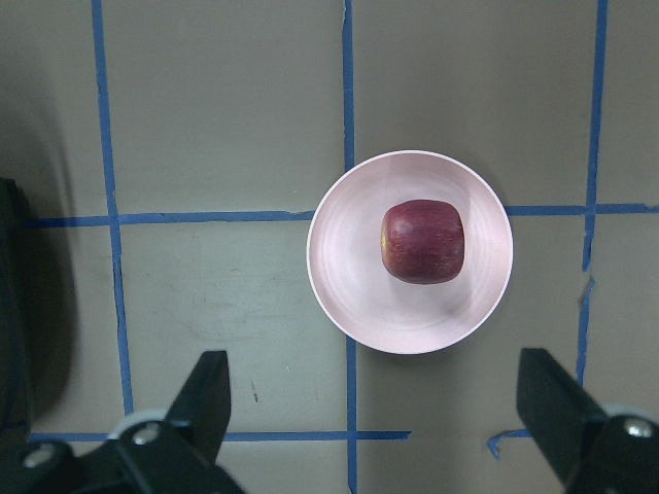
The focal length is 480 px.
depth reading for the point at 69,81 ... 47.1 centimetres
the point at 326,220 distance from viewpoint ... 46.8 centimetres
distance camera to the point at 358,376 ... 50.9 centimetres
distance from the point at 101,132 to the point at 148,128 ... 4.8 centimetres
